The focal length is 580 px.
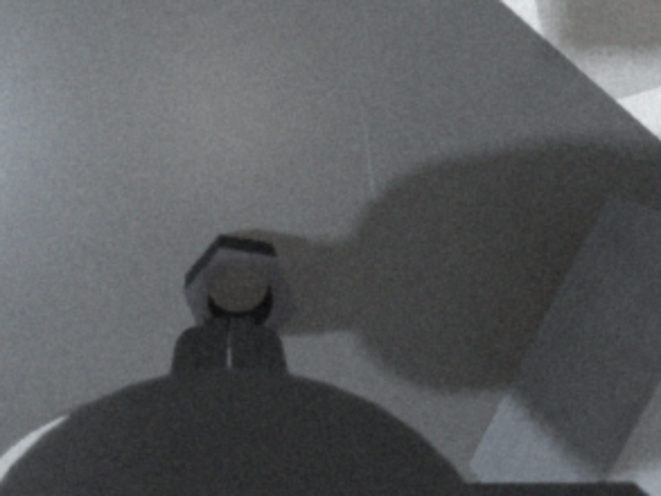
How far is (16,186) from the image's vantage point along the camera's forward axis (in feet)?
0.47

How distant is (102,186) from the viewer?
0.484ft

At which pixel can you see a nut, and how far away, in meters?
(233, 258), 0.147 meters

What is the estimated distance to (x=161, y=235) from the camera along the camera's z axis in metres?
0.15

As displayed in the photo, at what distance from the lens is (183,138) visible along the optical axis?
148 mm

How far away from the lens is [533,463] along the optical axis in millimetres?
170

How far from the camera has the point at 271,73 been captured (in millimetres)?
148

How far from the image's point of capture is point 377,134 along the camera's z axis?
0.16 metres
